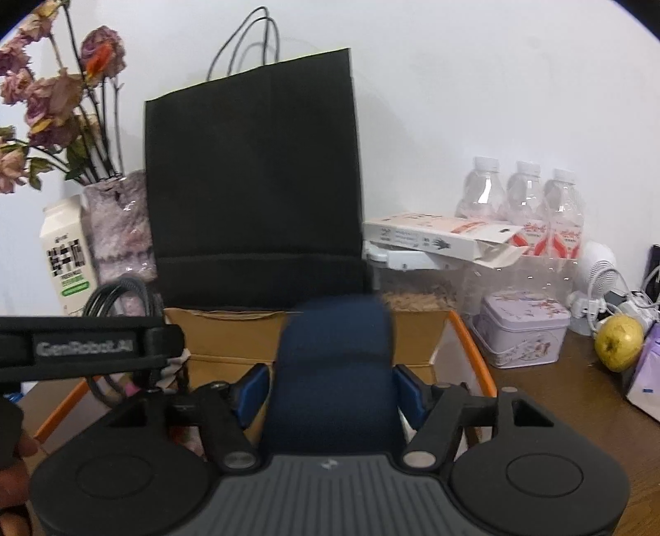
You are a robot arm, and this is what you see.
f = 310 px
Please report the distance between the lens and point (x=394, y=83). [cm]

It's 30.8 centimetres away.

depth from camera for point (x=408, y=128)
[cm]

Point (x=408, y=128) sits about 33.2 centimetres away.

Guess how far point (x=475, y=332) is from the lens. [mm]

Depth: 345 millimetres.

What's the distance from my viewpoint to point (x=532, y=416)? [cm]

Its depth is about 6.9 centimetres.

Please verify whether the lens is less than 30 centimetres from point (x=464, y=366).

Yes.

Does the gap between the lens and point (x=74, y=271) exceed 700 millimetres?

No.

